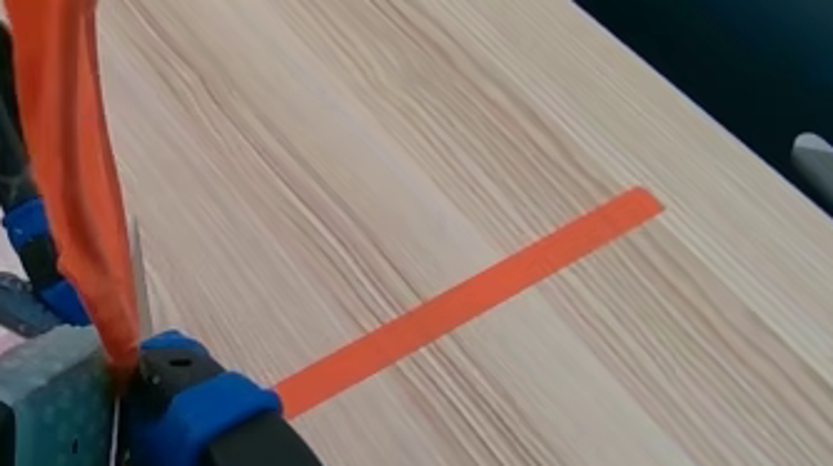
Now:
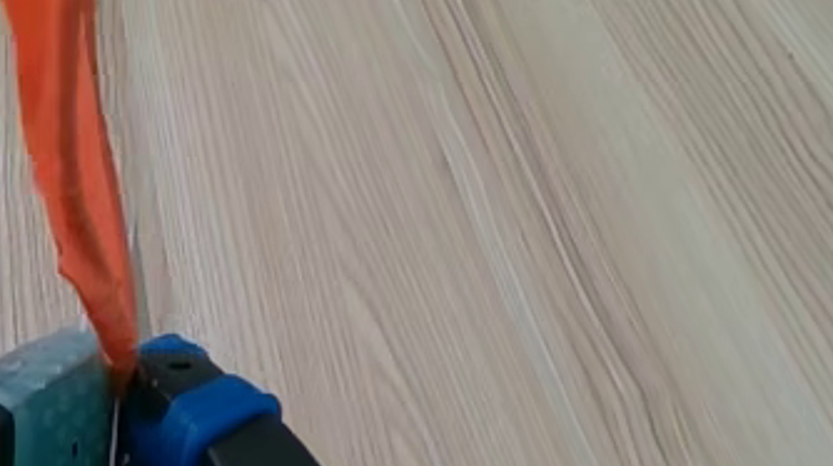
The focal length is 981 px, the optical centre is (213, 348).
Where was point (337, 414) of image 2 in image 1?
hidden
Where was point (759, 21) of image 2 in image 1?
out of view
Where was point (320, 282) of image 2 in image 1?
out of view
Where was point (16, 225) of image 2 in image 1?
out of view
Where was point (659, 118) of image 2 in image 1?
out of view
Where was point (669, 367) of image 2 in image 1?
[215, 59]
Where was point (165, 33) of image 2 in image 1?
out of view
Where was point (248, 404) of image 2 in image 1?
on the gripper
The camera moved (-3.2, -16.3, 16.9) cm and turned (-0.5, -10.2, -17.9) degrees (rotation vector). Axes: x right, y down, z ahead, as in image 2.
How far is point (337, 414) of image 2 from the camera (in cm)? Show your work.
Same point in image 1: hidden, so can't triangulate
Depth by eye ≈ 40.9 cm
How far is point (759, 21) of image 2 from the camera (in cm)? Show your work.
Same point in image 1: out of view, so can't triangulate
Depth by eye ≈ 50.4 cm
